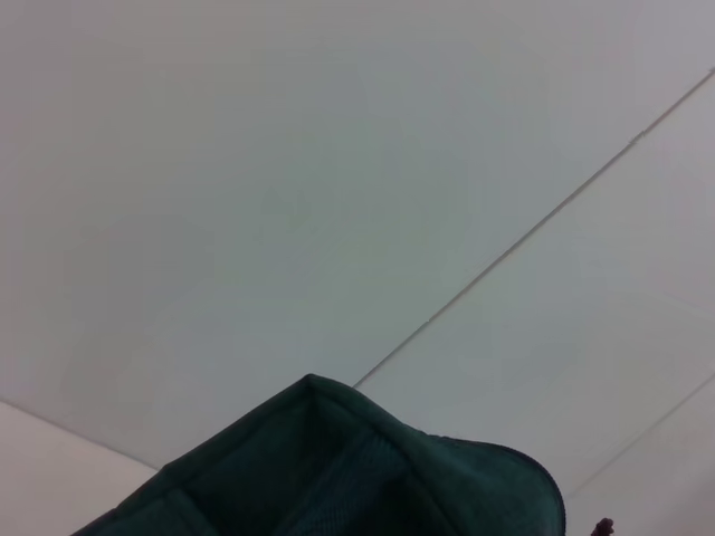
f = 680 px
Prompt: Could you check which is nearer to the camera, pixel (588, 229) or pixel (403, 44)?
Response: Pixel (403, 44), I think.

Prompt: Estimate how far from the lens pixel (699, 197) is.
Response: Looks like 21.3 in.

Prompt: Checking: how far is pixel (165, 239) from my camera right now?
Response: Roughly 15.1 in.

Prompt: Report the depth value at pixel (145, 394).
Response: Approximately 17.3 in.

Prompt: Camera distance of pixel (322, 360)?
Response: 18.9 in from the camera.

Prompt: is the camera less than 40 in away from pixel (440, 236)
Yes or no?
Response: yes

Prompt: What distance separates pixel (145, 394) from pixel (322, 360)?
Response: It's about 4.7 in.

